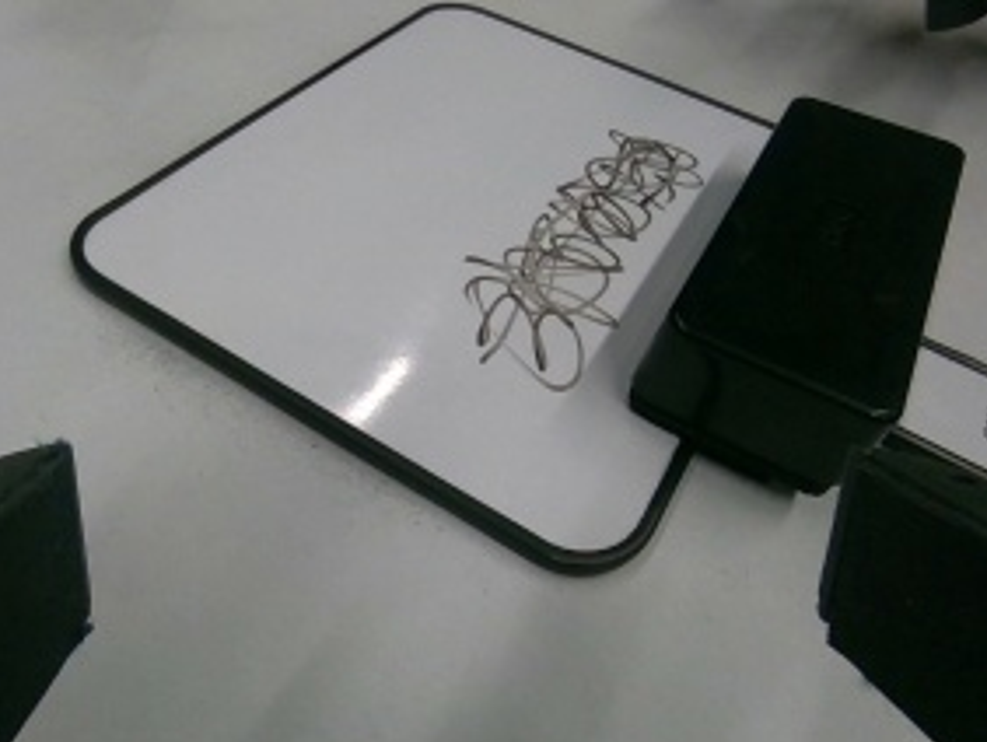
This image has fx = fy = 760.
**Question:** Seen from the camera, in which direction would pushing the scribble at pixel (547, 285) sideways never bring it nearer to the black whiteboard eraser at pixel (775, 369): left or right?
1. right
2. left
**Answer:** 2

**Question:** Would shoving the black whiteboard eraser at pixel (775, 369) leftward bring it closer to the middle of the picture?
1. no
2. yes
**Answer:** 2

